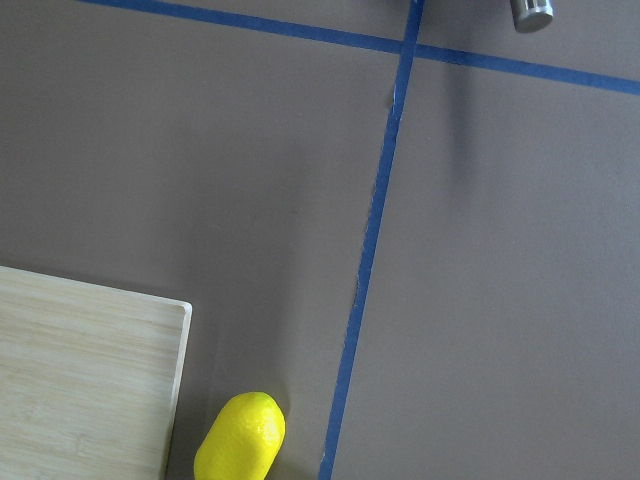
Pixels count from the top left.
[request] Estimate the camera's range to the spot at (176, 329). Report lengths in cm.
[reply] 36.5 centimetres
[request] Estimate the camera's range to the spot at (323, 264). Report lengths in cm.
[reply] 36.6 centimetres
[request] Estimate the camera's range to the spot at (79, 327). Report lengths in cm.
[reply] 36.8 centimetres
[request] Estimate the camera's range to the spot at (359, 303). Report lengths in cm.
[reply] 36.5 centimetres
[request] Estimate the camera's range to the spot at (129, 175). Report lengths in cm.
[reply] 37.3 centimetres
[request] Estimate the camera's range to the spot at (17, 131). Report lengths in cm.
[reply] 37.7 centimetres
